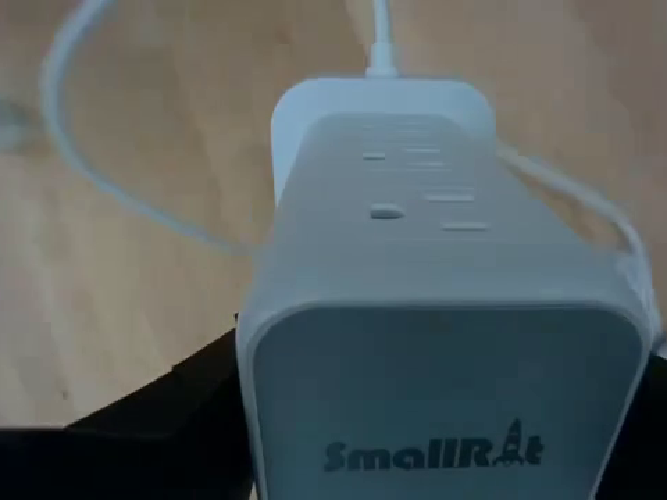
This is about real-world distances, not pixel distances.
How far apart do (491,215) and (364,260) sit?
0.087 ft

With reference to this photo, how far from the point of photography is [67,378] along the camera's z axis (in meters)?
0.364

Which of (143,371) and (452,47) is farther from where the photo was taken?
(143,371)

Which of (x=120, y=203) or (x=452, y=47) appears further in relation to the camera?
(x=120, y=203)

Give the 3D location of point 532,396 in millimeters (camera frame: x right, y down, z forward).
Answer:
(29, 21, 62)

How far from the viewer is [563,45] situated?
0.879ft

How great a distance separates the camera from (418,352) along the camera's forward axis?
60 millimetres

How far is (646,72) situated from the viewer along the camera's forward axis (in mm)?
256

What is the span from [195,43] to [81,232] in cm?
16.8

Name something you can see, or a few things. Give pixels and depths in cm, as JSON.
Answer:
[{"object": "printed brand name", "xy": [432, 452], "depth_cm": 6.8}]

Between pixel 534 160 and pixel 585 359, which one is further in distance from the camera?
pixel 534 160

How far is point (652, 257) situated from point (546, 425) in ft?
0.818

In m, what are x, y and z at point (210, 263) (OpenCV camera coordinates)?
(-0.088, 0.010, 0.332)

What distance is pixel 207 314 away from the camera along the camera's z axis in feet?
1.091

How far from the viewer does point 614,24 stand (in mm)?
260

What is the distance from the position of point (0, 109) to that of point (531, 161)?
1.346ft

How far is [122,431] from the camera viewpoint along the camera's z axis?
57mm

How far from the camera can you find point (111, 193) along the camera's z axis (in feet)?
1.160
